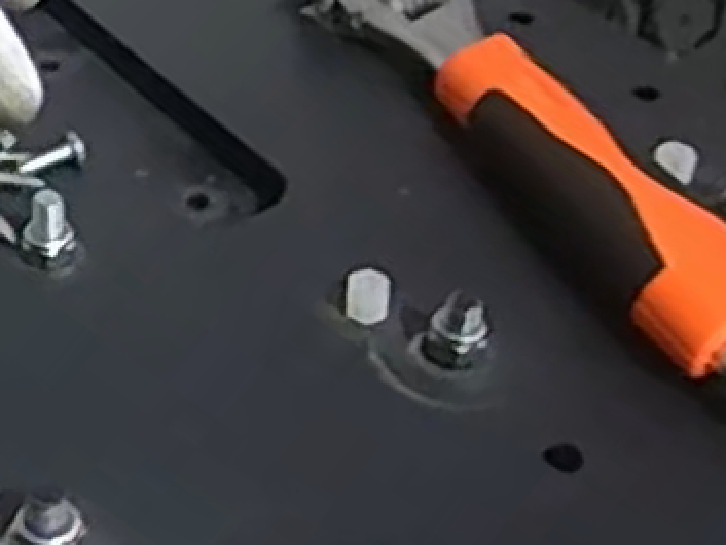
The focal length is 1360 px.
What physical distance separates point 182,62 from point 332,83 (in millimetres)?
35

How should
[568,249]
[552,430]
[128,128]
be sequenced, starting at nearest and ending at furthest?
[552,430] → [568,249] → [128,128]

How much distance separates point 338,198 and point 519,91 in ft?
0.14

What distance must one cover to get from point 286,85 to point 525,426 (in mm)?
112

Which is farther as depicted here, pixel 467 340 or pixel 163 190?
pixel 163 190

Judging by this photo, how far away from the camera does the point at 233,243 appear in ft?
0.86

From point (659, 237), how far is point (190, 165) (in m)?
0.10

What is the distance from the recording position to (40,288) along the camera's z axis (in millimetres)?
251

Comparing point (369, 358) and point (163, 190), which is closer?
point (369, 358)

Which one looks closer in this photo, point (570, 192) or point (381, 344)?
point (381, 344)

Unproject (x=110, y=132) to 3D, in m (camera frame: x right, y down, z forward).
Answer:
(-0.055, -0.031, 0.293)

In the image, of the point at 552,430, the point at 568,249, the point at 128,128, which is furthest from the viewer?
the point at 128,128

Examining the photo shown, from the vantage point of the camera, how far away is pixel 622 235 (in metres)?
0.25

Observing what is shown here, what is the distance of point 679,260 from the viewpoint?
0.24 metres

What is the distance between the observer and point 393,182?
0.28 metres

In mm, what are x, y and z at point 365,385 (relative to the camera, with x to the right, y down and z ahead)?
(0, 19, 232)

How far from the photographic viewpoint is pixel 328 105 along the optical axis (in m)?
0.30

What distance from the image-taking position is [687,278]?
0.24 metres

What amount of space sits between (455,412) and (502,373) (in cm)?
1.4

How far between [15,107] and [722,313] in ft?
0.46

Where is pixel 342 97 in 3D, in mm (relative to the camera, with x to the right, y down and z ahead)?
(-5, -39, 303)

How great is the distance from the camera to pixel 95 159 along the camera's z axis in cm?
28.3

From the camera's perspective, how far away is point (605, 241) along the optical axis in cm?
25.3
